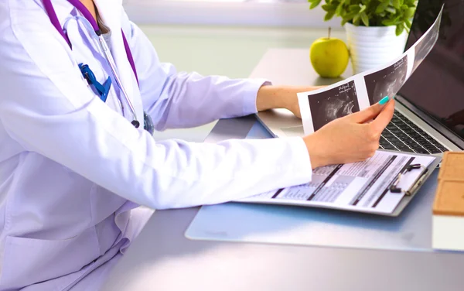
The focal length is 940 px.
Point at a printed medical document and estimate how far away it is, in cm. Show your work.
Location: (353, 184)
Endpoints: (239, 201), (435, 158)
Apparent span = sqrt((435 - 239)^2 + (201 - 158)^2) = 201 px
Real span: about 28.0 cm
Depth = focal length * real span / apparent span = 940 * 28.0 / 201 = 130.9 cm
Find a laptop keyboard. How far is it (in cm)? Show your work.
Location: (408, 137)
Endpoints: (385, 129), (446, 150)
Apparent span = sqrt((446 - 385)^2 + (150 - 129)^2) = 65 px
Real span: about 10.4 cm
Depth = focal length * real span / apparent span = 940 * 10.4 / 65 = 150.4 cm
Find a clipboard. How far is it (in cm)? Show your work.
Location: (360, 210)
Endpoints: (238, 202), (438, 166)
Apparent span = sqrt((438 - 238)^2 + (202 - 166)^2) = 203 px
Real span: about 27.9 cm
Depth = focal length * real span / apparent span = 940 * 27.9 / 203 = 129.2 cm
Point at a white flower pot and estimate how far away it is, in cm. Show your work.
Location: (373, 46)
Endpoints: (348, 48), (405, 42)
Apparent span = sqrt((405 - 348)^2 + (48 - 42)^2) = 57 px
Real span: about 11.5 cm
Depth = focal length * real span / apparent span = 940 * 11.5 / 57 = 189.6 cm
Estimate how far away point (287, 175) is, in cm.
132.1
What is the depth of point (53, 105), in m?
1.272
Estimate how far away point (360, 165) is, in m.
1.379
